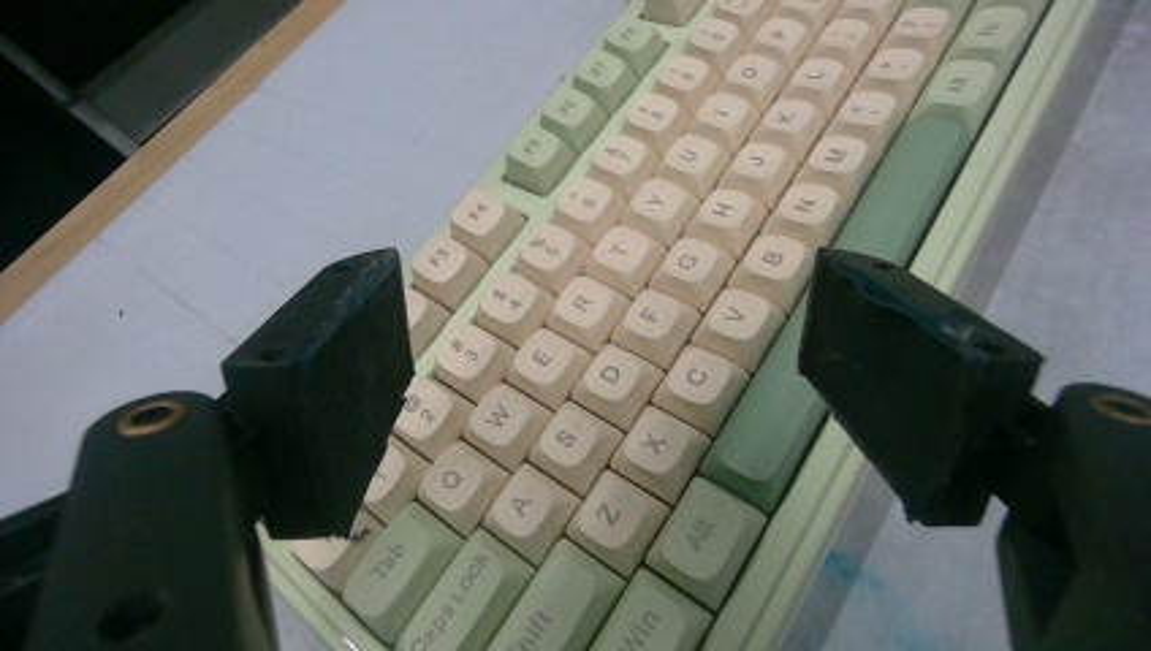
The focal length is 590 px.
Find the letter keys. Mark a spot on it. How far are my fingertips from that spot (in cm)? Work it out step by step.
Where the fingertips would meet: pixel (602, 300), depth ≈ 10.8 cm
Letter keys: pixel (652, 231), depth ≈ 16.8 cm
Ahead = object depth - fingertip depth = 16.8 - 10.8 = 6.0 cm
Right of the fingertips ≈ 1.7 cm
Down from the fingertips ≈ -2.2 cm
Straight-line distance = √(ahead² + right² + down²) = √(6.0² + 1.7² + (-2.2)²) = 6.6 cm
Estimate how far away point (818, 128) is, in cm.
17.1
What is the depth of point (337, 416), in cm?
8.0
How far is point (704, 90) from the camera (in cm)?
18.7
